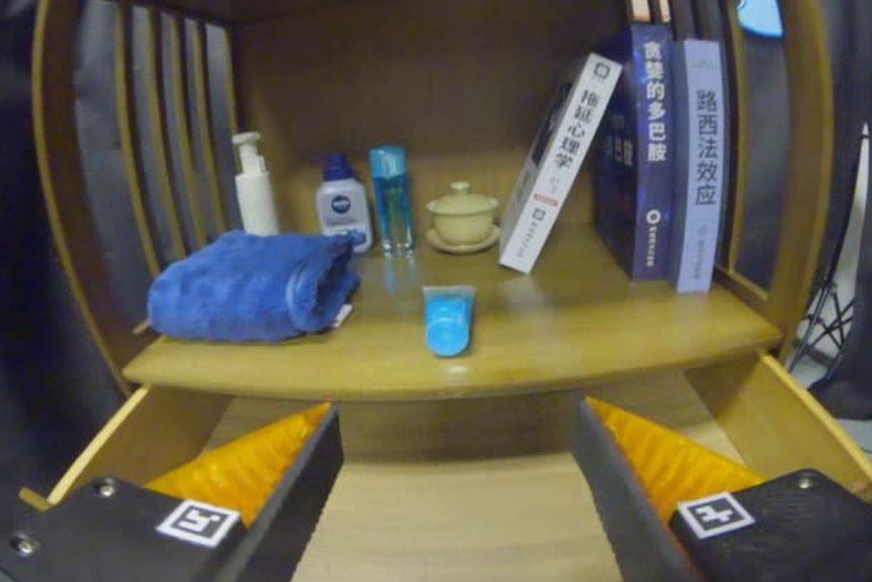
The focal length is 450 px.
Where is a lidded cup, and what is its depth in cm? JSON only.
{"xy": [465, 218], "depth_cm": 49.0}
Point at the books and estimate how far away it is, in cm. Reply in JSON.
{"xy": [656, 160], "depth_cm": 36.4}
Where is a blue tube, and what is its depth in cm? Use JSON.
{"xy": [450, 319], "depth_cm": 30.2}
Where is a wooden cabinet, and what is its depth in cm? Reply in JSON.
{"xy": [429, 143], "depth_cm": 56.8}
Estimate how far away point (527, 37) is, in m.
0.523
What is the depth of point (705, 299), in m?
0.353
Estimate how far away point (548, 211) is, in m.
0.425
